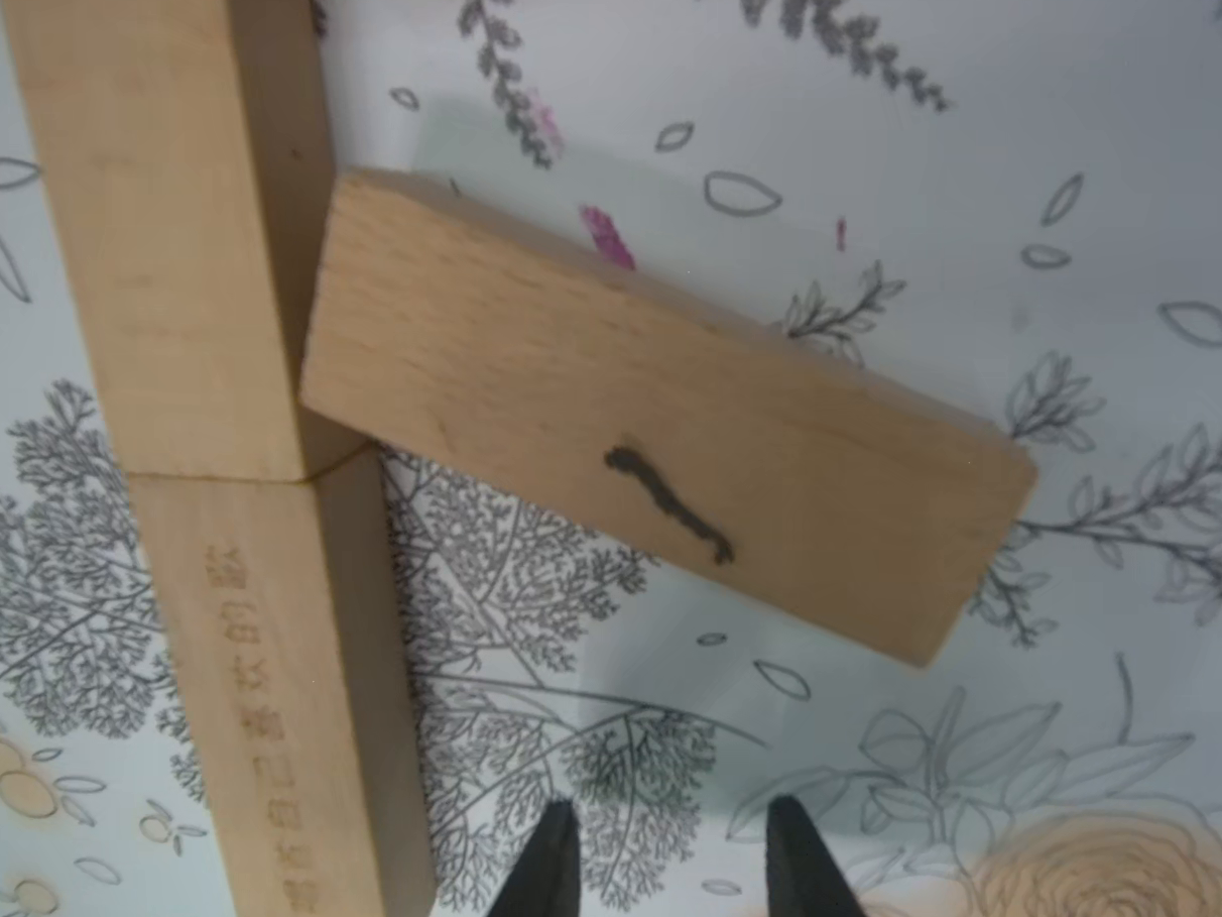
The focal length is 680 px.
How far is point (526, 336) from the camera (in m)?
0.070
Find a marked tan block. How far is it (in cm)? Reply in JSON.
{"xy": [502, 354], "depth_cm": 7.1}
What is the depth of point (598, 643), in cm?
9.6
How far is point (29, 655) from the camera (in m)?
0.110
